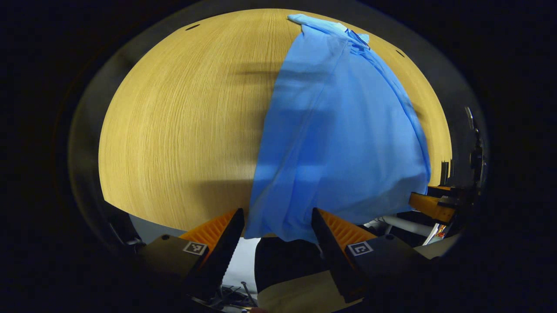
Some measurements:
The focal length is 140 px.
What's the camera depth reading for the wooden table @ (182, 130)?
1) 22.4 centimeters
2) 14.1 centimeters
2
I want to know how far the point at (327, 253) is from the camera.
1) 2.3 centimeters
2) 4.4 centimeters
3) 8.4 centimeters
3
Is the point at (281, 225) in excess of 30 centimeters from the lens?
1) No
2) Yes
1
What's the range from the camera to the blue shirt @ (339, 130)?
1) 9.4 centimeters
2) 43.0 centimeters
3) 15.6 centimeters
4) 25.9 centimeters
3
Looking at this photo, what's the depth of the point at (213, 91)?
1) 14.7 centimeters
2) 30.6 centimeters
1
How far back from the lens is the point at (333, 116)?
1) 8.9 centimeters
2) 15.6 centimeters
2
